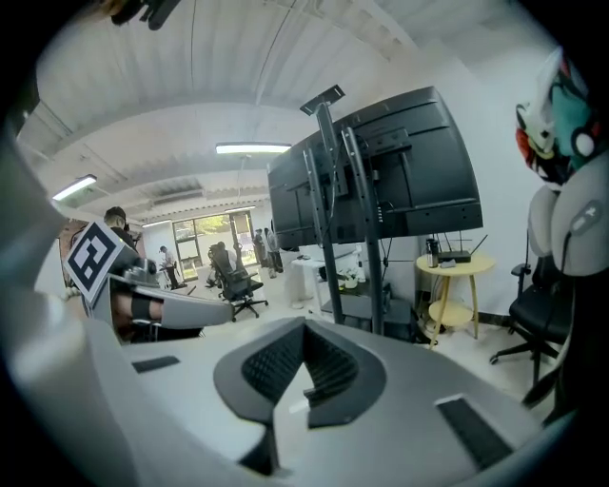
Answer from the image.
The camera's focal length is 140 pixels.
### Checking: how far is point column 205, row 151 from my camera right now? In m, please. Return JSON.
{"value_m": 2.09}

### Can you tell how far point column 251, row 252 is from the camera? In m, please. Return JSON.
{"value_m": 4.74}

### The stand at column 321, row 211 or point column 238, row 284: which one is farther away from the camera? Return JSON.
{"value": "point column 238, row 284"}

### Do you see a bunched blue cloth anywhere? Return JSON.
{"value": false}

